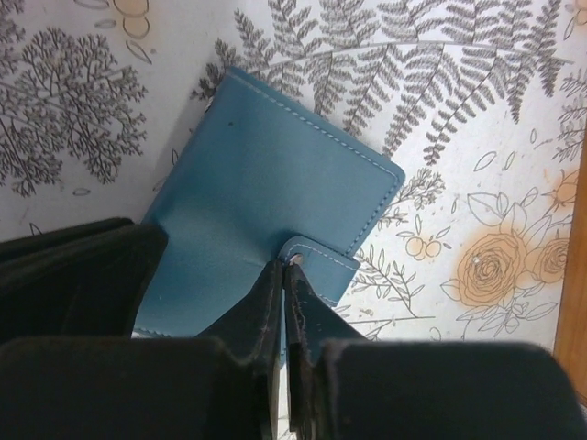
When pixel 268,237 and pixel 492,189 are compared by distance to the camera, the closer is pixel 268,237.
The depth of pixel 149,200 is fifteen centimetres.
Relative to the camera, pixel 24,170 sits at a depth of fourteen centimetres.
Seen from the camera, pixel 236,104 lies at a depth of thirteen centimetres.
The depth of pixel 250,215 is fifteen centimetres.
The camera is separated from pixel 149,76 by fourteen centimetres.
